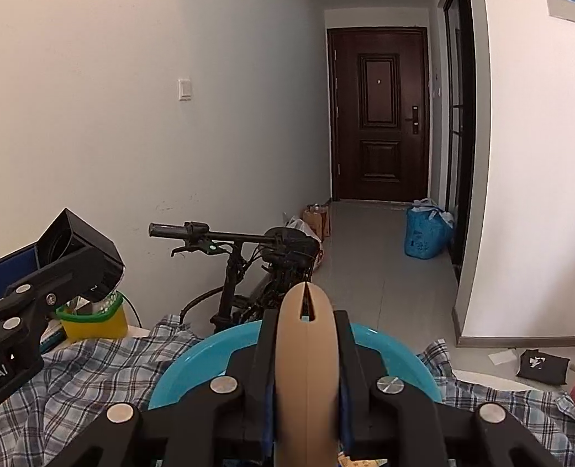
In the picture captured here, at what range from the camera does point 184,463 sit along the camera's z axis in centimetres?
4.9

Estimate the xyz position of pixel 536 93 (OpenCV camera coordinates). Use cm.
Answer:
(104.6, -59.8, 106.1)

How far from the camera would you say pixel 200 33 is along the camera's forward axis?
52.63 inches

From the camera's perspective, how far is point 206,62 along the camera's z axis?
1.427m

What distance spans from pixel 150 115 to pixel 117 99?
182 millimetres

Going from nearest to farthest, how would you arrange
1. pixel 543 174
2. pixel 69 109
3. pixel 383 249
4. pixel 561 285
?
1. pixel 69 109
2. pixel 543 174
3. pixel 561 285
4. pixel 383 249

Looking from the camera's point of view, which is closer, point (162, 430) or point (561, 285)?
point (162, 430)

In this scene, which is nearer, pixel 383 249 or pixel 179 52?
pixel 179 52

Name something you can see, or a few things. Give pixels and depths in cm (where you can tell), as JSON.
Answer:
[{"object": "dark wooden door", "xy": [379, 112], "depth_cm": 380.6}, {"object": "black bicycle", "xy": [247, 267]}, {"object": "checked cloth", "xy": [92, 377], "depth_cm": 50.2}]

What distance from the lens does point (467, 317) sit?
1519 mm

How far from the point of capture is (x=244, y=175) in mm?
1947

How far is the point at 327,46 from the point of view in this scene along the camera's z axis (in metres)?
3.695

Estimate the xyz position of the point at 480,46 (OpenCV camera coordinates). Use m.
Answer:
(0.877, -0.860, 1.197)

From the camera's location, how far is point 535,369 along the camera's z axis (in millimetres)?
1218

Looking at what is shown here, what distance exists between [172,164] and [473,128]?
1.989m

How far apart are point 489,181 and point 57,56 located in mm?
1653

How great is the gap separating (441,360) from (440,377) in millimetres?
29

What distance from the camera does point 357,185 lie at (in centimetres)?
420.9
